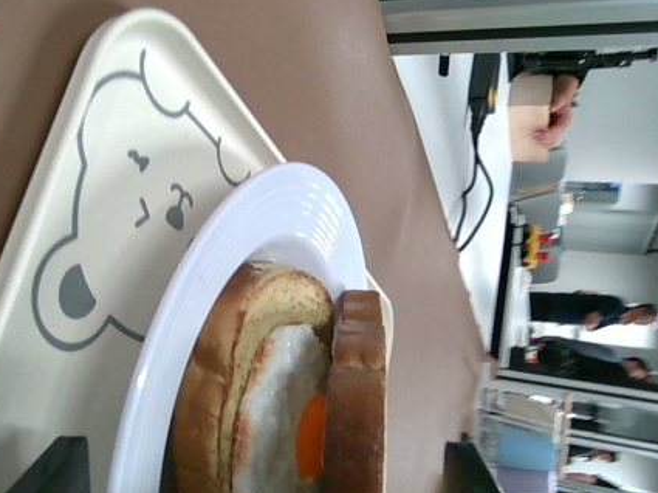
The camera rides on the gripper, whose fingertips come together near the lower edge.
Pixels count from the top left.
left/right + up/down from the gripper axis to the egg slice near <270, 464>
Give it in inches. You'd move 0.1 inches left and 0.8 inches down.
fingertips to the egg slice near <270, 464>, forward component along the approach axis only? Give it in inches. Still 2.0 inches.
